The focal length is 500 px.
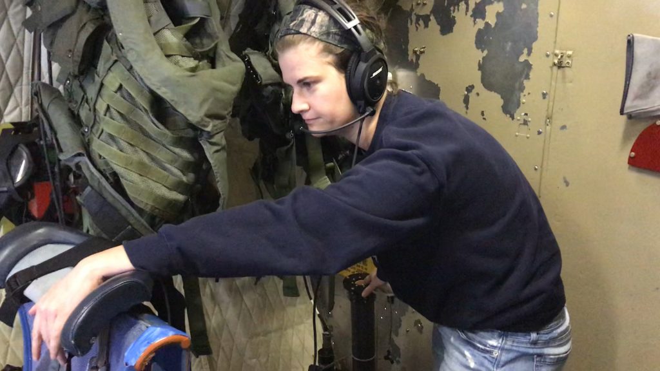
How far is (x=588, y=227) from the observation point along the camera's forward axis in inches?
46.6

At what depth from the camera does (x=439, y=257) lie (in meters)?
0.86

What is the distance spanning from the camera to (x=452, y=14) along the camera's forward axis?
1.37 m

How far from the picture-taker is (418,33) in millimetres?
1490

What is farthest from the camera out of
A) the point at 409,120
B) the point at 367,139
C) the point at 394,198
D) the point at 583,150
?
the point at 583,150

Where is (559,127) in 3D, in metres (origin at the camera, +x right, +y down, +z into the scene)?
(0.55, -0.14, 1.19)

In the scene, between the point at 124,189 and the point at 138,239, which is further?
the point at 124,189

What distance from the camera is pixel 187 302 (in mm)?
1231

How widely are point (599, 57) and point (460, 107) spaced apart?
0.40 m

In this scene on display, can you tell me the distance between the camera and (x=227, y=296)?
1.57 m

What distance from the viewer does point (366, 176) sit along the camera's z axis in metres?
0.69

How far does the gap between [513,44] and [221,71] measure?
2.36ft

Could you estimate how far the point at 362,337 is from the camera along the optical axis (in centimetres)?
161

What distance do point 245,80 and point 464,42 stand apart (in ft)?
1.97

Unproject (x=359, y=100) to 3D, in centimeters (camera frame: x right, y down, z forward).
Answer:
(5, -15, 86)

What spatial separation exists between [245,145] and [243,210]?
879mm

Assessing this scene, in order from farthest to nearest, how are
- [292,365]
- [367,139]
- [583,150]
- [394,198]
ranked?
1. [292,365]
2. [583,150]
3. [367,139]
4. [394,198]

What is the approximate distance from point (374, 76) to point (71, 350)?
61 cm

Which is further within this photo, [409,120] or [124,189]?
[124,189]

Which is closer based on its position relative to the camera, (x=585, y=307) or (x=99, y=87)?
(x=99, y=87)

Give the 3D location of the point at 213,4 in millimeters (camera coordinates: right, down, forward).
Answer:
(-252, -392, 1084)

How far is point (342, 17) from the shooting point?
0.84 meters

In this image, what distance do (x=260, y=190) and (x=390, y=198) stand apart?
31.7 inches
